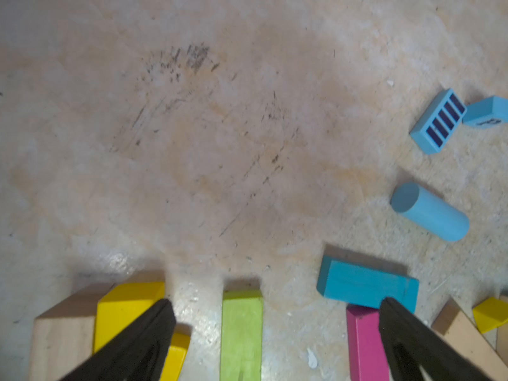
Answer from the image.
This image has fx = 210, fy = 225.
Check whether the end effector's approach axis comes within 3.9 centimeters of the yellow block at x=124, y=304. no
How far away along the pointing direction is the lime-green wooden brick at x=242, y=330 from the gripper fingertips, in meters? ~0.03 meters
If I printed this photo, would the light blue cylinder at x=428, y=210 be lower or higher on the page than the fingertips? higher
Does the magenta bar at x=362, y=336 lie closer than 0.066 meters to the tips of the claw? no
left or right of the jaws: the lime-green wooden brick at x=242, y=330 left
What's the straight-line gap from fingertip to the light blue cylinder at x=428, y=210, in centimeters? ~16 centimeters
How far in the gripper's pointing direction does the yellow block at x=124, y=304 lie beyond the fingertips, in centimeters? ~2 centimeters
